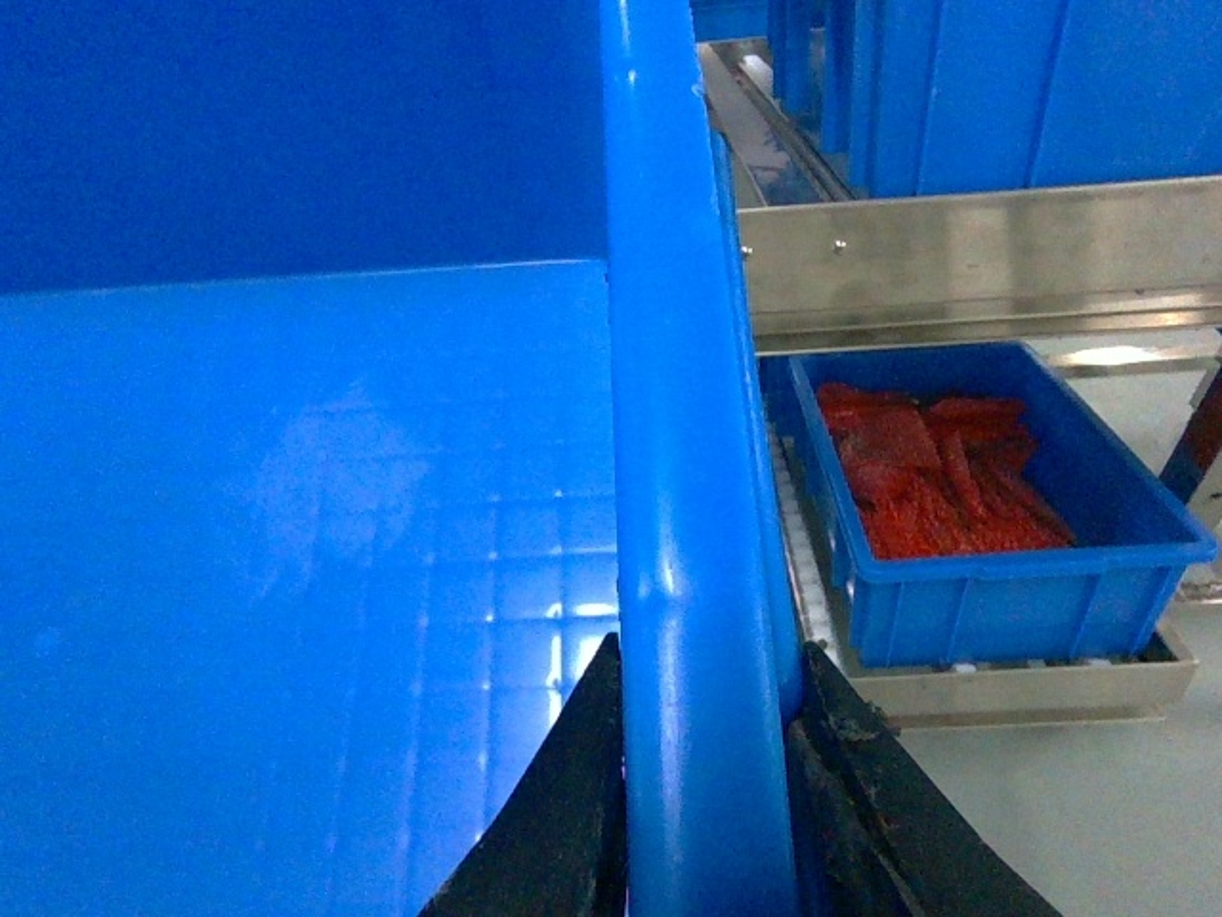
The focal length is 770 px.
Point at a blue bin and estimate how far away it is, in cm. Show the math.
Position in the image: (1089, 600)
Endpoints: (819, 514), (1168, 493)
Size in pixels = sqrt((1168 - 819)^2 + (514 - 493)^2) = 350 px
Actual size: about 38.3 cm
Distance = focal length * actual size / size in pixels = 770 * 38.3 / 350 = 84.3 cm
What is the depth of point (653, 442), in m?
0.090
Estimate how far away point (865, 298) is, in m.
0.542
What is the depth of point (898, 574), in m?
0.817
